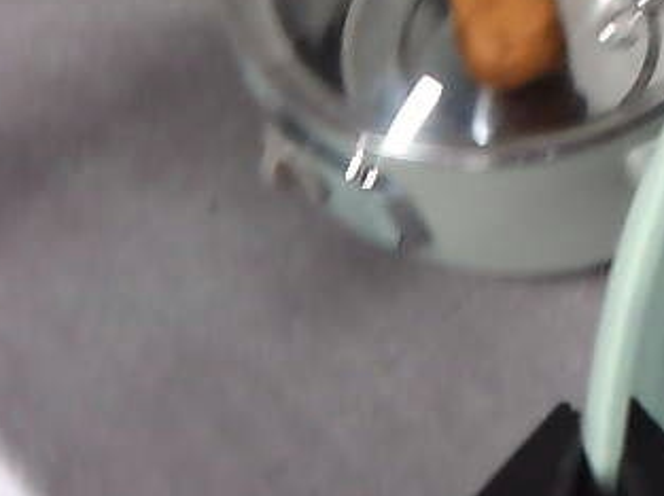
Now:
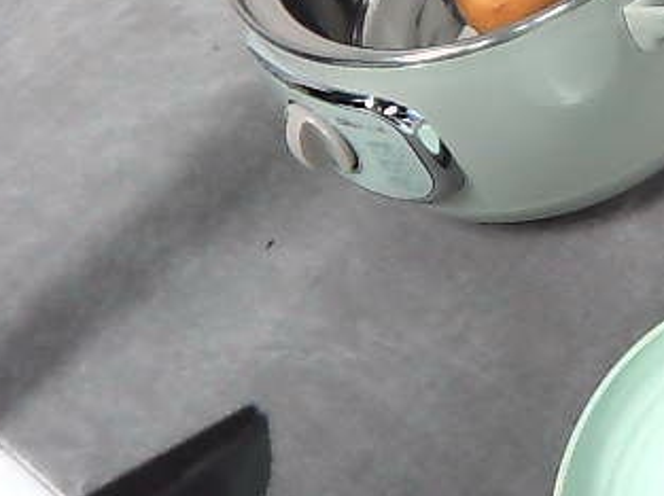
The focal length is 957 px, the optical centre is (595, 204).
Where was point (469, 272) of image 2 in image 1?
[411, 296]
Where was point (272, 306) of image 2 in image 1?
[208, 277]
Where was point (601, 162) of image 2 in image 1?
[564, 249]
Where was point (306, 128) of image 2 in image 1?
[284, 167]
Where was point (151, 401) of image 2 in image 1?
[71, 347]
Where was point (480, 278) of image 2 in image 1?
[420, 306]
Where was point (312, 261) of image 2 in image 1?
[255, 240]
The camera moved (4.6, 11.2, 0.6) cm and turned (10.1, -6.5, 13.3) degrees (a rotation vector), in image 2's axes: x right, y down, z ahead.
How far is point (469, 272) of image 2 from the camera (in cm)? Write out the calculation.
Match in image 1: (411, 296)
Lens distortion: small
With the camera's turn undone = (411, 296) rotated by (-10.1, 6.5, -13.3) degrees = (563, 496)
Parallax in y = 496 - 272 = 224 px
Pixels from centre = 496 - 204 = 292 px
Depth = (focal length * move down - pixels from centre * move ahead) / parallax = (957 * 11.2 - 292 * 0.6) / 224 = (10718.4 - 175.2) / 224 = 10543.2 / 224 = 47.1 cm
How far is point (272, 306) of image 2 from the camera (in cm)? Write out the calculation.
Match in image 1: (208, 277)
Lens distortion: small
With the camera's turn undone = (208, 277) rotated by (-10.1, 6.5, -13.3) degrees = (363, 519)
Parallax in y = 519 - 306 = 213 px
Pixels from centre = 519 - 204 = 315 px
Depth = (focal length * move down - pixels from centre * move ahead) / parallax = (957 * 11.2 - 315 * 0.6) / 213 = (10718.4 - 189) / 213 = 10529.4 / 213 = 49.4 cm
